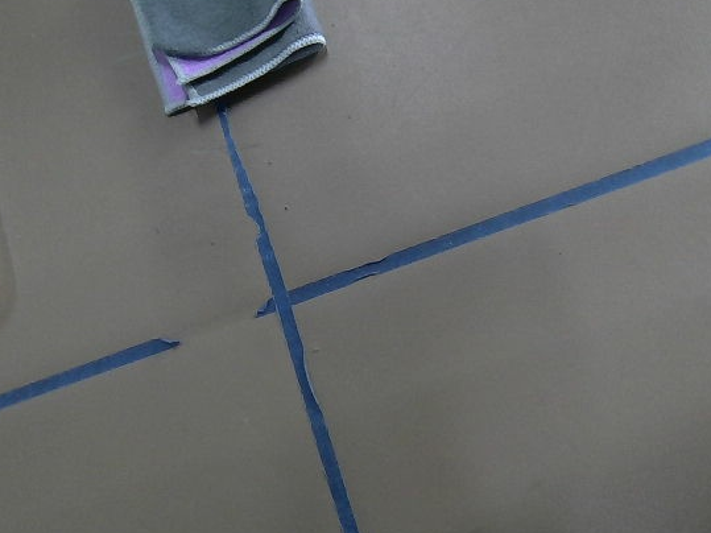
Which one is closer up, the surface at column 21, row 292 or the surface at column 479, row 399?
the surface at column 479, row 399

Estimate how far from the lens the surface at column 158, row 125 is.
approximately 42.5 cm

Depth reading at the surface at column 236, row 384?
approximately 39.1 cm

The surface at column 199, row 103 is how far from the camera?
approximately 40.7 cm

